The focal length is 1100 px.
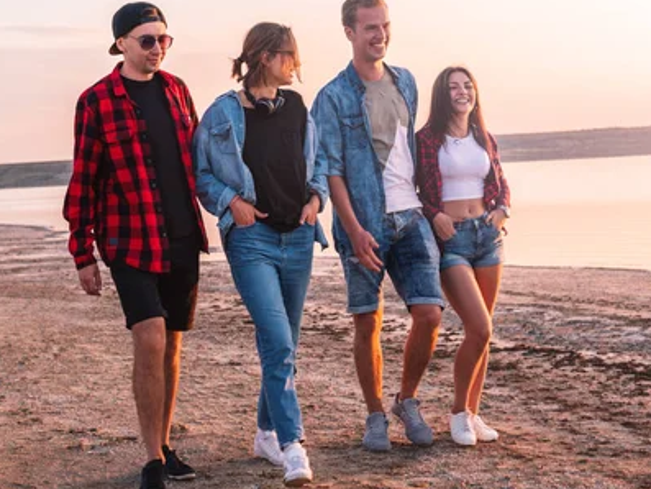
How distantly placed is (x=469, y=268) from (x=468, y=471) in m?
0.99

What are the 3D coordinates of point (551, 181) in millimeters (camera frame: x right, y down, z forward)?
(11039, -3077, 54028)

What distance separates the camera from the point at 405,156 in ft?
17.1

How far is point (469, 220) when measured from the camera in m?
5.30

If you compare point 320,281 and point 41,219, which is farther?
point 41,219

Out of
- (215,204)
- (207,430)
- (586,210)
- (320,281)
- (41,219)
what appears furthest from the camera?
(41,219)

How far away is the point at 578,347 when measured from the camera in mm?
8514

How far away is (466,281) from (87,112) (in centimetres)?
193

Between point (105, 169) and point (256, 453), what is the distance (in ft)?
5.32

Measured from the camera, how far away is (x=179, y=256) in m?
4.62

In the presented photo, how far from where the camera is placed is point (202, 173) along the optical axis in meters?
4.62

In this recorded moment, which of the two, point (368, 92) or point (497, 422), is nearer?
point (368, 92)

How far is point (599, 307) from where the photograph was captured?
10511 millimetres

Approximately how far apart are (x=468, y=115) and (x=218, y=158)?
1.48 metres

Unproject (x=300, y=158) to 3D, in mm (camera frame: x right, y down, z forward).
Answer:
(-106, -371, 4759)

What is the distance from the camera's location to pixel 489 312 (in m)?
5.42

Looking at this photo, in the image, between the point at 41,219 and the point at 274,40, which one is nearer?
the point at 274,40

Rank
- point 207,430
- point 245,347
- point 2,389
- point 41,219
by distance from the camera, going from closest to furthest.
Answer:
point 207,430 < point 2,389 < point 245,347 < point 41,219

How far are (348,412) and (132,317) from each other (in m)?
2.20

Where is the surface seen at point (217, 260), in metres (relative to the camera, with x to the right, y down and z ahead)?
(-1.69, 0.24, 17.25)

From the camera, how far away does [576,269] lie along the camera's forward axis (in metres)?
14.3

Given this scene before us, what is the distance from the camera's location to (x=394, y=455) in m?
5.25

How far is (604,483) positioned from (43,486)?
2488mm
